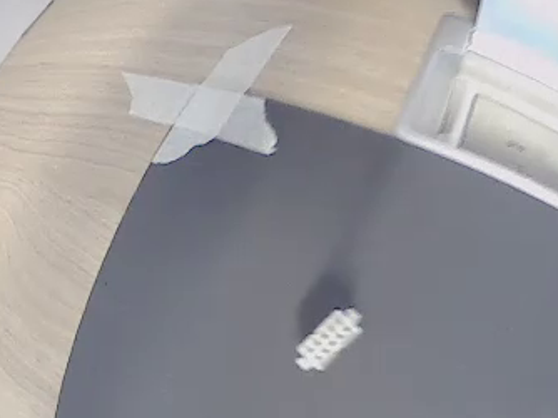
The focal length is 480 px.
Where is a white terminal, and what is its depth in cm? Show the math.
Pixel: (341, 326)
Edge pixels: (300, 367), (357, 311)
Span in pixels = √((357 − 300)² + (367 − 311)²) = 80 px
Physical span ≈ 3.2 cm
Distance = focal length × physical span / span in pixels = 480 × 3.2 / 80 = 19.2 cm
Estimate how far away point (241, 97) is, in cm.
23.8
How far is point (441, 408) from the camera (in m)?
0.20
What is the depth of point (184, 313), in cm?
21.3
